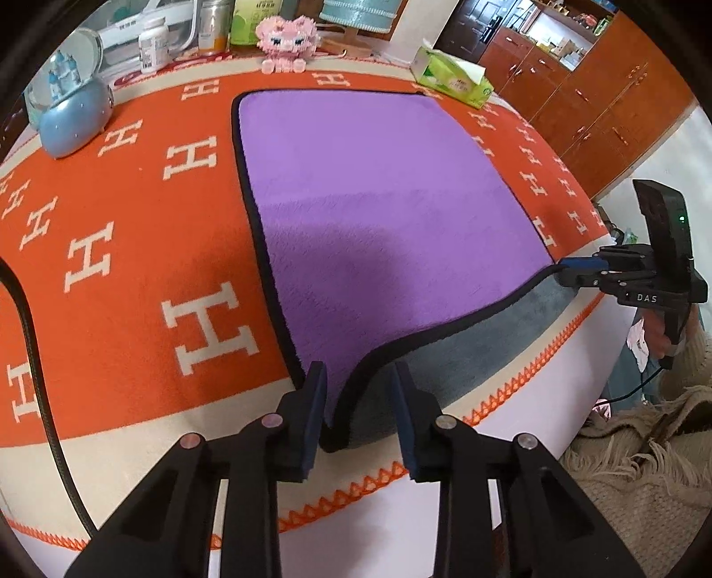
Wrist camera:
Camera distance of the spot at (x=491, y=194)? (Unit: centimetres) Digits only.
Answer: 25.5
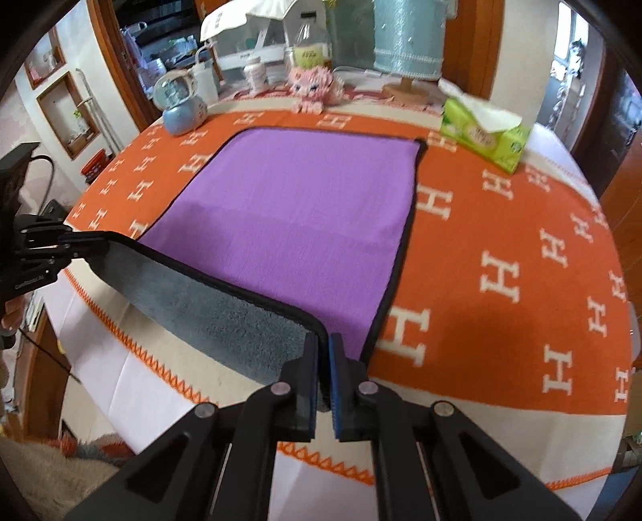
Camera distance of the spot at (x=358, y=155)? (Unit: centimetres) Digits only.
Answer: 27.5
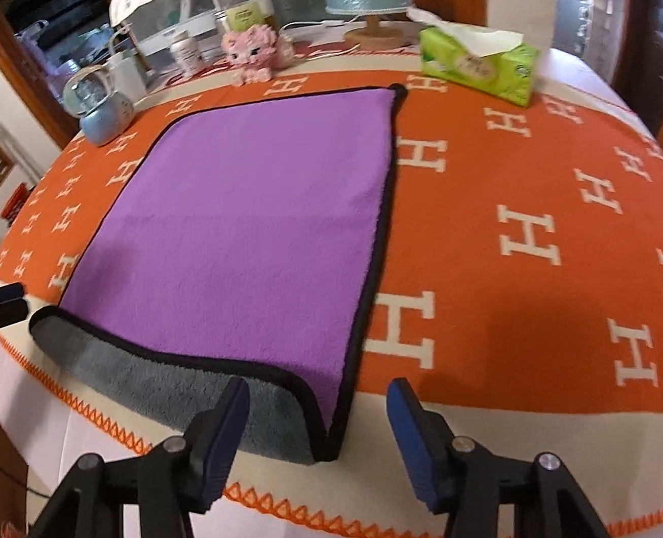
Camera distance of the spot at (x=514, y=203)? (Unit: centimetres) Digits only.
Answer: 19.9
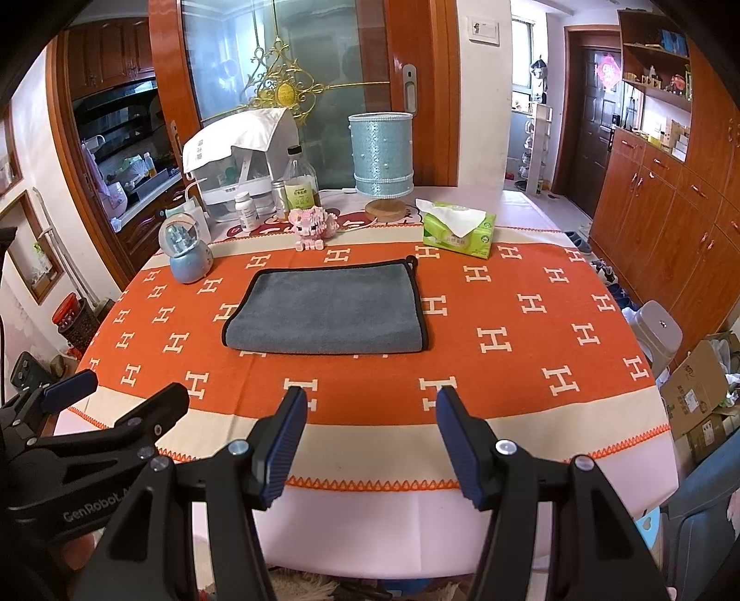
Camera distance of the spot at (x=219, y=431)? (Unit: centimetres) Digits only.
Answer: 30.6
